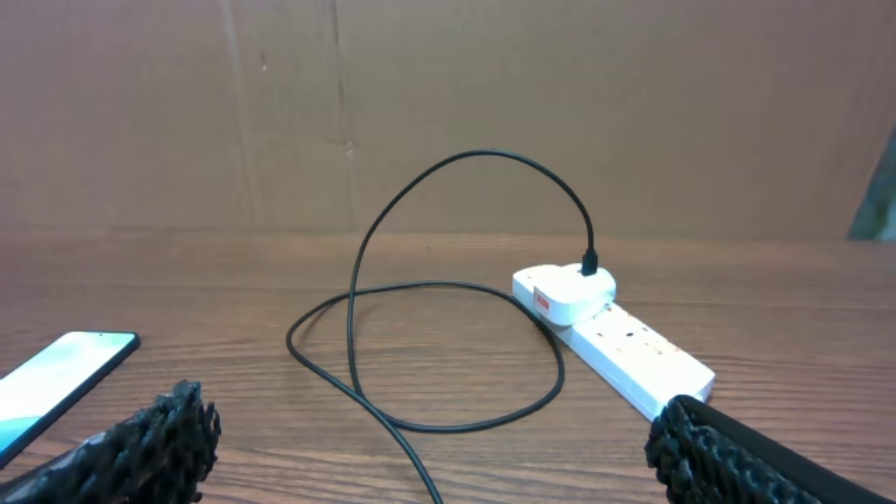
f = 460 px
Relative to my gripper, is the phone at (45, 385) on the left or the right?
left
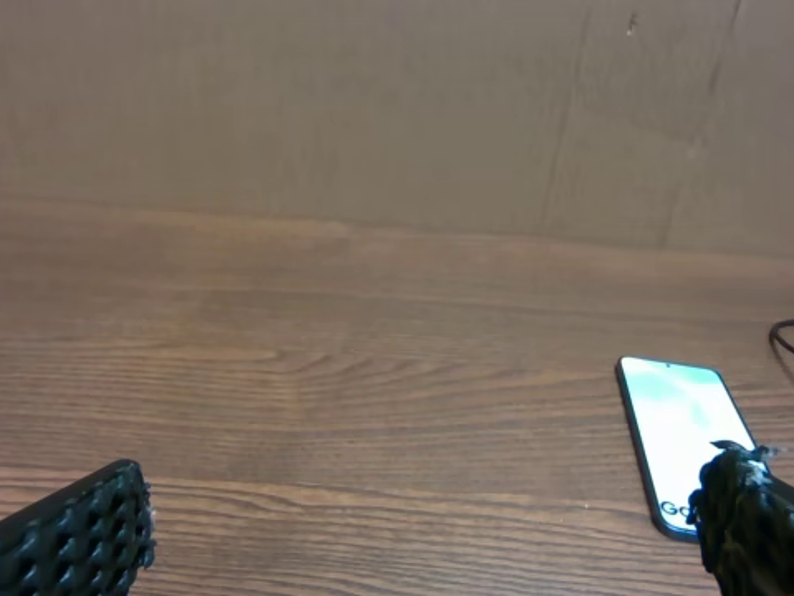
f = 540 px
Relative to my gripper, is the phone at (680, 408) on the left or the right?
right
